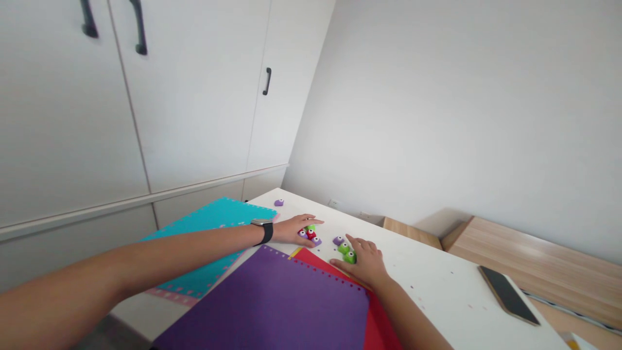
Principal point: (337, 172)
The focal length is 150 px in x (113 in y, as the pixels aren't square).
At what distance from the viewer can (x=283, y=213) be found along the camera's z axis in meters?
0.56

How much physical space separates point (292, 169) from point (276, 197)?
22.29 inches

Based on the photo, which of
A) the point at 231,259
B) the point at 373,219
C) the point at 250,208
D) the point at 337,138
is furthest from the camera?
the point at 373,219

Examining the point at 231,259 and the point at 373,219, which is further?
the point at 373,219

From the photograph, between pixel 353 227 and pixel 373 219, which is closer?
pixel 353 227

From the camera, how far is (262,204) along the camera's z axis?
0.59 metres

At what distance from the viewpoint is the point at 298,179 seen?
1222 millimetres

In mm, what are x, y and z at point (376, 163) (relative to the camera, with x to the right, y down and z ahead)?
(337, -107, 1304)

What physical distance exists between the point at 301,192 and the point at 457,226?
3.995 feet

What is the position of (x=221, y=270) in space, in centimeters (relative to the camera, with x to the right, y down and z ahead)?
(-25.2, 28.2, 32.8)

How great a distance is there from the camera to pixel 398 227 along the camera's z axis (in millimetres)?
1133

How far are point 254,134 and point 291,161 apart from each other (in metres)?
0.43

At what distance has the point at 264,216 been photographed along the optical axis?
19.99 inches

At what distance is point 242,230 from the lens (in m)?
0.33

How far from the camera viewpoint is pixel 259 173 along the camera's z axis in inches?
36.79

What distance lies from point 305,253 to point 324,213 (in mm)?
215

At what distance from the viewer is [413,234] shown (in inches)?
42.02

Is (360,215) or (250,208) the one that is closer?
(250,208)

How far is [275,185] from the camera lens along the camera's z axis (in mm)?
1193

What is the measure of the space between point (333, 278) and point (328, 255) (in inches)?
2.82

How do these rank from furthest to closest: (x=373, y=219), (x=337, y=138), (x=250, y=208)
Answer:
1. (x=373, y=219)
2. (x=337, y=138)
3. (x=250, y=208)

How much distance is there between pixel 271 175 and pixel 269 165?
131 mm

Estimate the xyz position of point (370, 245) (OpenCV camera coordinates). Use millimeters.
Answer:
(99, 287, 449)
